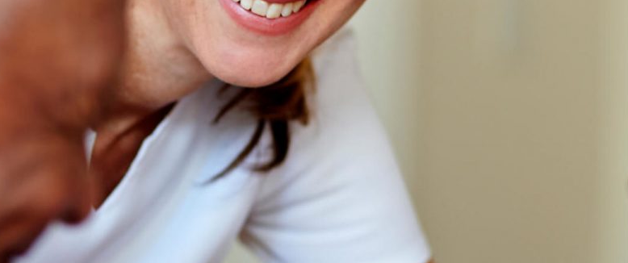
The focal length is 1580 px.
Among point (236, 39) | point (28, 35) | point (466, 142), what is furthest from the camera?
point (466, 142)

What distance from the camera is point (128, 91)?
1368 millimetres

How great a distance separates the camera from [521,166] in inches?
146

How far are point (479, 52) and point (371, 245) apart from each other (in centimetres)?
203

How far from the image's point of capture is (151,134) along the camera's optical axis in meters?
1.40

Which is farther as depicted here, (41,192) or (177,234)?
(177,234)

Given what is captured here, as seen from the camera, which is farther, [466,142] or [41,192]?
[466,142]

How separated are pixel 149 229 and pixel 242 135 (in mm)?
125

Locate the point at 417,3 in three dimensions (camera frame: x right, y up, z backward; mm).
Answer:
(209, 258, -3222)

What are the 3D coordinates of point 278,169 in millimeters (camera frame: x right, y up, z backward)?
(-34, -36, -1510)

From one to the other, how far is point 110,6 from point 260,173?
0.86 m

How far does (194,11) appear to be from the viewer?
125 centimetres

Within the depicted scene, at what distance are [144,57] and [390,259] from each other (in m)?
0.33

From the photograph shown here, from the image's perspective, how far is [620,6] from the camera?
4.02m

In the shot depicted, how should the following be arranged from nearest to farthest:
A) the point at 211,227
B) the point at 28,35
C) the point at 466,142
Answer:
the point at 28,35 → the point at 211,227 → the point at 466,142

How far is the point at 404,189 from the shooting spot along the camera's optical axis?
1.60m

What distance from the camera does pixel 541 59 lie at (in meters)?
3.71

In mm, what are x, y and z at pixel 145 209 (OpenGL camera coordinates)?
(-153, -71, -1433)

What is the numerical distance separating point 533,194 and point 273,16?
8.53 feet

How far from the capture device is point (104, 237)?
1.39m

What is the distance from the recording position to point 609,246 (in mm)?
4041

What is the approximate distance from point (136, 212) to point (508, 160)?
2.31 m

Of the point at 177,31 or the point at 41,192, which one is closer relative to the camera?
the point at 41,192
